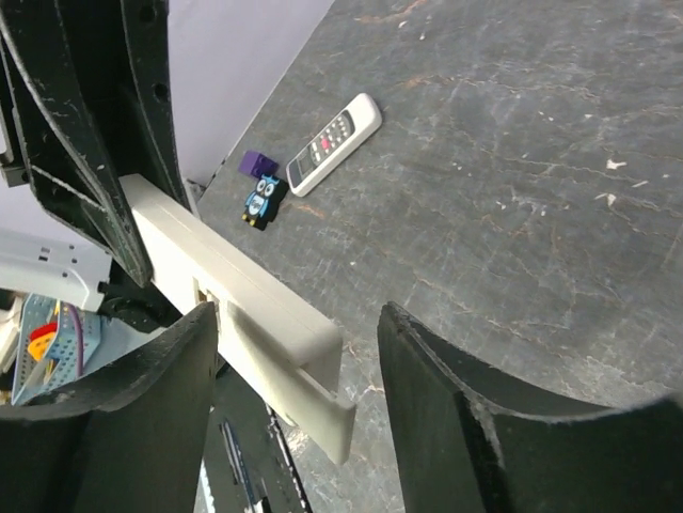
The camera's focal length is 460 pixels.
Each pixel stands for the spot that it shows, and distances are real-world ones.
The distance from pixel <363, 273> to pixel <147, 165> is 26 cm.
Pixel <363, 273> is at a depth of 44 cm.
Between pixel <447, 276> and pixel <183, 82>, the lens is nearest to pixel <447, 276>.
From the look of it, pixel <173, 56> is 68 cm from the camera.
Going straight from pixel <173, 56> to pixel <350, 46> covers 28 cm.
Measured in 3D, the distance from pixel <183, 82> to pixel <447, 276> is 55 cm.
How much farther pixel <350, 46> is than pixel <147, 165> from the camera: 38 cm.
From the look of it, pixel <192, 92> is 73 cm from the camera.
